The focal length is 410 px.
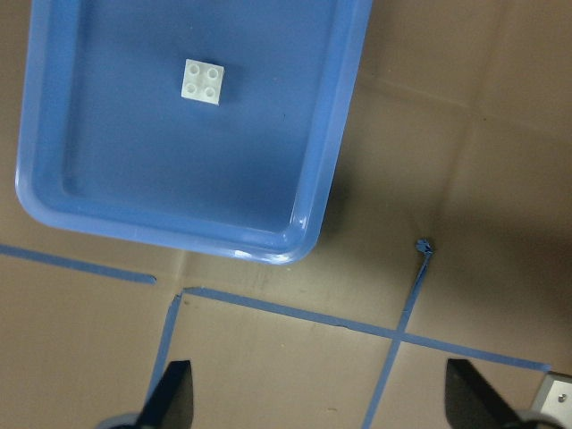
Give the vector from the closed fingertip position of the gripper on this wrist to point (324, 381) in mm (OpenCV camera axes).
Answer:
(28, 123, 293)

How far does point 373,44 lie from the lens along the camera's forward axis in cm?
38.7

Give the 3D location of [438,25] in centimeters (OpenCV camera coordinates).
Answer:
(14.1, -18.0, 38.9)

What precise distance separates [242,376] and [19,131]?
32.1 cm

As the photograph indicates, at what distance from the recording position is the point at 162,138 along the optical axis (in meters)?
0.38

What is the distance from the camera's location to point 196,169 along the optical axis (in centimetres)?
39.2

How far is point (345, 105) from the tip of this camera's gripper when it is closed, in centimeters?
26.3

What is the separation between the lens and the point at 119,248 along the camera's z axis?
15.80 inches

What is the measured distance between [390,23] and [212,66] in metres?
0.17

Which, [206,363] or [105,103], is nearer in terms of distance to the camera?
[105,103]

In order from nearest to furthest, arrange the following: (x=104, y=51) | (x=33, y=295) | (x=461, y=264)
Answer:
(x=104, y=51), (x=33, y=295), (x=461, y=264)

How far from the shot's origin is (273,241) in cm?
39.9

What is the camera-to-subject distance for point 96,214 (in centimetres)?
37.0

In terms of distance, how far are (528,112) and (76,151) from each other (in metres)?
0.44

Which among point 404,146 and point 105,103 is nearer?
point 105,103

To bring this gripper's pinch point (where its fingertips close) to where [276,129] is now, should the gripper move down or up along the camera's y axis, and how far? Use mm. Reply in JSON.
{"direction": "up", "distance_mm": 140}

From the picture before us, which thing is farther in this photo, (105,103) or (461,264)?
(461,264)

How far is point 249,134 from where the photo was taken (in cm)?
39.1

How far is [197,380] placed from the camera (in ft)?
1.44

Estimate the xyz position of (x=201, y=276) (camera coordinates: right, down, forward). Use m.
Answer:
(-0.087, 0.061, 0.416)

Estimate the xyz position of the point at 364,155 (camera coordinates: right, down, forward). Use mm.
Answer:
(75, -60, 407)

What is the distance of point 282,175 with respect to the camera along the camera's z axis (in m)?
0.40

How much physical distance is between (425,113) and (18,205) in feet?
1.30

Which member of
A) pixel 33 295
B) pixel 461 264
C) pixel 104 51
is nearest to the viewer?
pixel 104 51

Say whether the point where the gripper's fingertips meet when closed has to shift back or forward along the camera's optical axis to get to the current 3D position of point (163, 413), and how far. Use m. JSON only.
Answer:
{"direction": "back", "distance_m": 0.048}

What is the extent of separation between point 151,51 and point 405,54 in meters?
0.23

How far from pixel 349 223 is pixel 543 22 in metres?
0.27
